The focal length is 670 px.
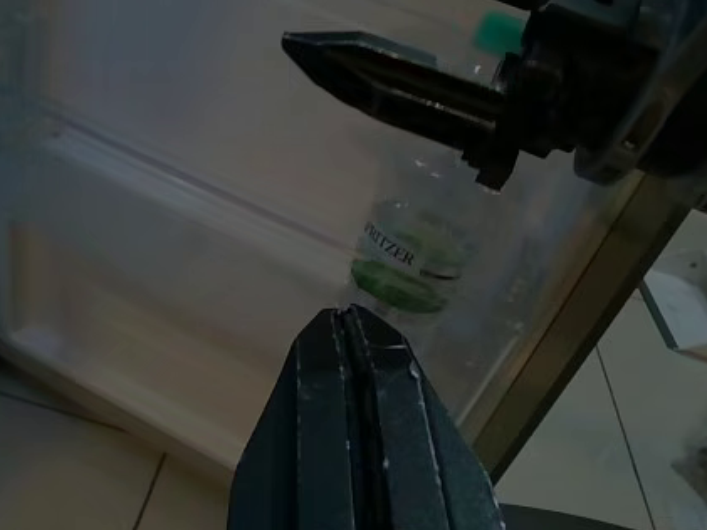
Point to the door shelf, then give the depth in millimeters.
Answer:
(54, 175), 506 millimeters

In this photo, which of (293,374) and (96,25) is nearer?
(293,374)

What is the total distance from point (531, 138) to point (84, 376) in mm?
585

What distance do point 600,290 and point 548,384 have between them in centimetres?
7.5

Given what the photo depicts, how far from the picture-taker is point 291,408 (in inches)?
3.14

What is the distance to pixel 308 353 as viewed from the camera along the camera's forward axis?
0.088 meters

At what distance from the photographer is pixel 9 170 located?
507 millimetres

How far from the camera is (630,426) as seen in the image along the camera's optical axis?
971mm

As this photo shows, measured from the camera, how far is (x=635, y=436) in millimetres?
960

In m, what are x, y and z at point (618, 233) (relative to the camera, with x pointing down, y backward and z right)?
(-0.018, -0.399, 0.151)

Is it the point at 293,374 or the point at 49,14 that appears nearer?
the point at 293,374

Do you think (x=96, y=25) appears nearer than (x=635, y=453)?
Yes

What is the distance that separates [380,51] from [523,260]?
0.237 m

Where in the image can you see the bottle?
(410, 255)

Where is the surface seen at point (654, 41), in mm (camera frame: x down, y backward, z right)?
(-66, -204, 88)

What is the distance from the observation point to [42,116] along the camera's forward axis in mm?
508

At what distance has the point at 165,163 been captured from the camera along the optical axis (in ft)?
1.635

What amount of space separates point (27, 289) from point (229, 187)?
0.969 feet

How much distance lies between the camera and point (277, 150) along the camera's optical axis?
464mm
